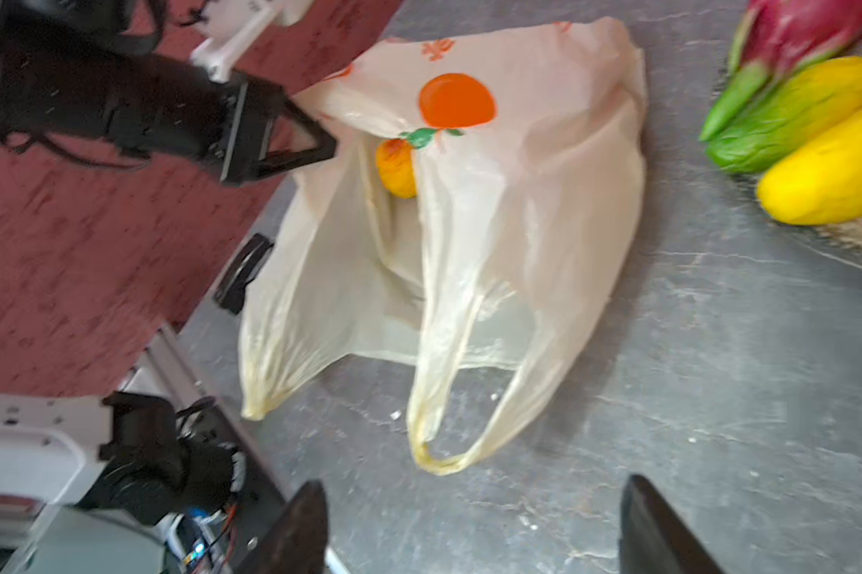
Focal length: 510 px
[request] What is the Euclidean distance from the gripper fingertips to the orange @ (396, 168) (cm)? Digits only.
[reply] 40.8
